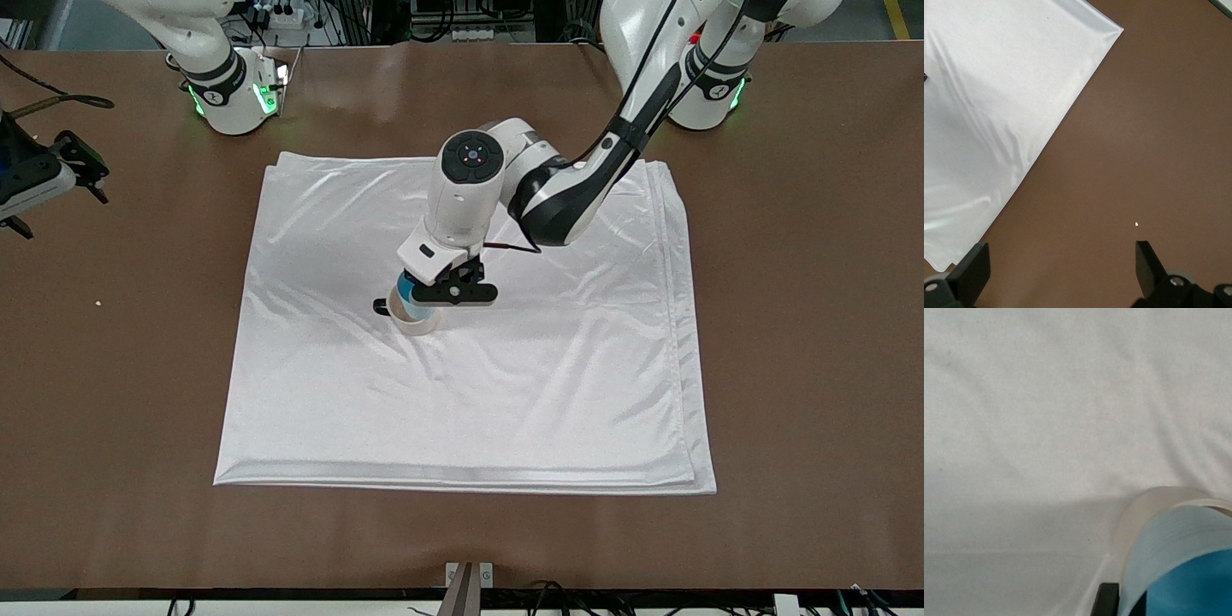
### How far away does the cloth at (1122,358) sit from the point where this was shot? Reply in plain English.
Roughly 0.305 m.

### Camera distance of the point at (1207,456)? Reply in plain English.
Looks like 0.310 m.

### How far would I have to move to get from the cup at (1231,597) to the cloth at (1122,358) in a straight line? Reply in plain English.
Straight line: 0.183 m.

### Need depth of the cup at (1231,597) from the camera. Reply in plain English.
I'd estimate 0.197 m.

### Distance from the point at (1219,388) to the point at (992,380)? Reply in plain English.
Somewhere around 0.164 m.

